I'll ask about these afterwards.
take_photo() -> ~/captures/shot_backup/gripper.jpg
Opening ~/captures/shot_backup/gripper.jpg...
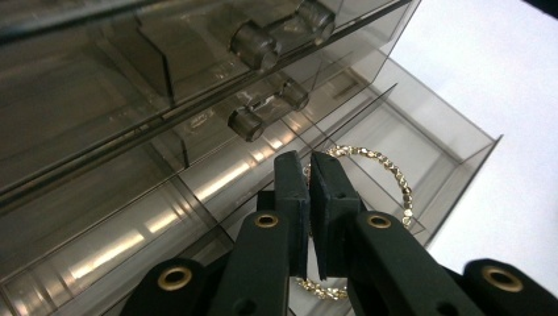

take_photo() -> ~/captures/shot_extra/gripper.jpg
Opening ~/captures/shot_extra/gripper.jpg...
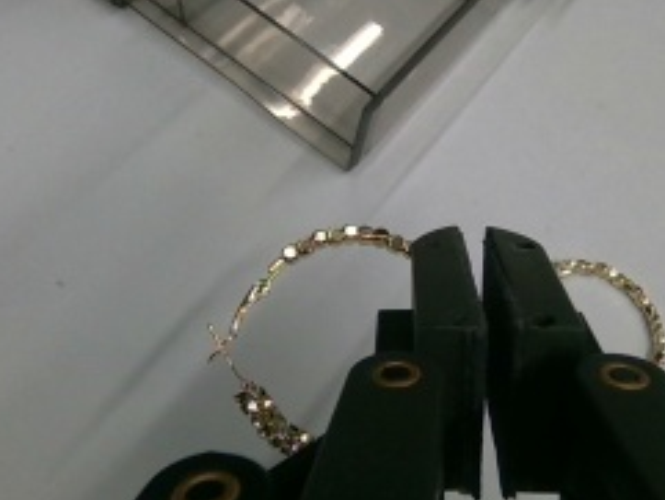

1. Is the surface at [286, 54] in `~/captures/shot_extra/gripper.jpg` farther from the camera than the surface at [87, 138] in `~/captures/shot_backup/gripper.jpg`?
yes
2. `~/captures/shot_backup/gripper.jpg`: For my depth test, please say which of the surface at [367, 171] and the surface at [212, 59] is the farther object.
the surface at [367, 171]
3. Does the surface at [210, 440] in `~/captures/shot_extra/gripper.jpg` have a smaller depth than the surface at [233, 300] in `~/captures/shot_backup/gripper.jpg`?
no
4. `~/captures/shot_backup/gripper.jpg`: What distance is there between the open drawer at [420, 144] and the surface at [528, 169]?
approximately 3.1 inches
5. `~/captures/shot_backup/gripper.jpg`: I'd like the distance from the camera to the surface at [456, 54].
approximately 10.0 inches
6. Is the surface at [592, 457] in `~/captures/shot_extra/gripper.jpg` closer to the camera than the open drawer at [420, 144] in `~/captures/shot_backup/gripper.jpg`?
yes
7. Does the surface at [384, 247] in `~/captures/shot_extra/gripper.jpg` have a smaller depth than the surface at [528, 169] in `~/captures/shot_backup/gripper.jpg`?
yes
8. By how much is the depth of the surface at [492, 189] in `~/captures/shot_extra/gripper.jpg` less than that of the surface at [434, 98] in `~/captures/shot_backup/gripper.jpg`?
1.7 inches
